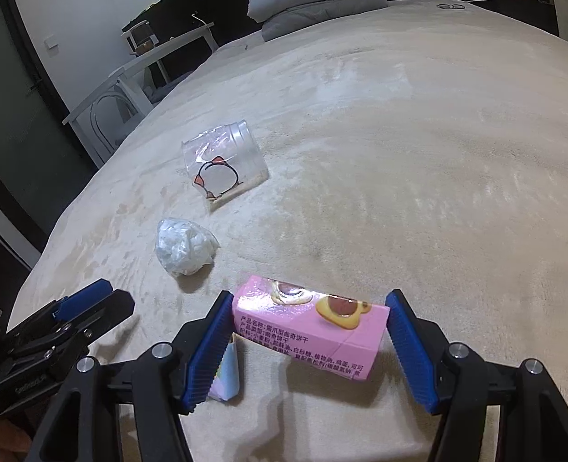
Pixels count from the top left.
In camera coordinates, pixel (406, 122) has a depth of 10.2 in.
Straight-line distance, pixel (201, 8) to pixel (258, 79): 60.4 in.
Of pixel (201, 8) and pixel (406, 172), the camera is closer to pixel (406, 172).
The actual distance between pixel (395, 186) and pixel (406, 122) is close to 3.9 in.
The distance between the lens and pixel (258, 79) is 21.3 in.
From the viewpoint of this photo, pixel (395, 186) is 8.4 in away.
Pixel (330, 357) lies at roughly 3.9 in from the camera.
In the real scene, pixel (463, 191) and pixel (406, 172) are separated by 2.1 in, point to point.
